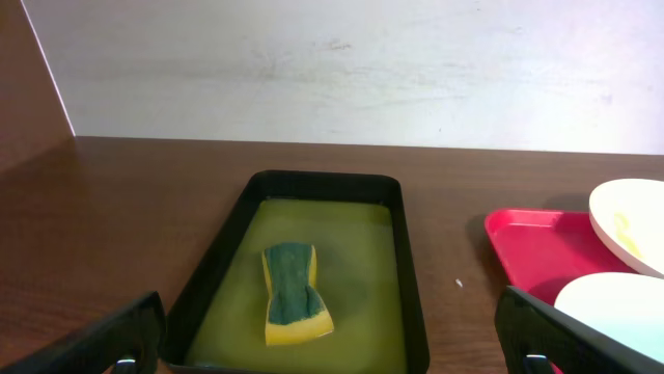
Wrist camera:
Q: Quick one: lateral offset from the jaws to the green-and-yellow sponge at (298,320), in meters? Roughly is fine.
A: 0.03 m left, more or less.
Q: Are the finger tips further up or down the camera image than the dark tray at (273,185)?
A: In the camera image, the finger tips appear further down.
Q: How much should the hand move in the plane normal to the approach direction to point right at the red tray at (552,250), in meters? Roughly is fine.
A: Go 0.24 m right and 0.15 m down.
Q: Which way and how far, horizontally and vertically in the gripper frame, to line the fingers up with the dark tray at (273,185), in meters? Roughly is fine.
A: You'd move 0.08 m left and 0.12 m down.
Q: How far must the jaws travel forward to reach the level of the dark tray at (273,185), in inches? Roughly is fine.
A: About 13 in, forward only.
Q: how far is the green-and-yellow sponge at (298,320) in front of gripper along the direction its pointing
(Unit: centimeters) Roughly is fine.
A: The green-and-yellow sponge at (298,320) is 12 cm ahead.
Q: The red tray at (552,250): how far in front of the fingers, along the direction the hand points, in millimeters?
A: It's 233 mm.
